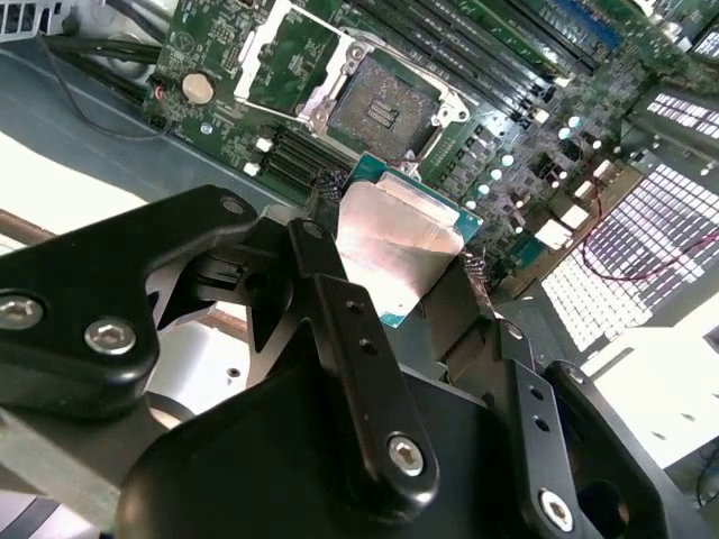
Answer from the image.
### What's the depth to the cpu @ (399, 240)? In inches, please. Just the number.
5.7

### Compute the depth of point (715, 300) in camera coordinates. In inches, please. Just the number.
7.9

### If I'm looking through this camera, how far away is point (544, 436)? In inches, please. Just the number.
3.2

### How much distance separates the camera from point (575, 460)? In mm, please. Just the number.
99

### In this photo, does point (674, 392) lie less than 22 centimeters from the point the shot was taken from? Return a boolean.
false

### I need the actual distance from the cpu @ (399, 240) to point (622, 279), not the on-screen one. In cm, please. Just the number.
19.1

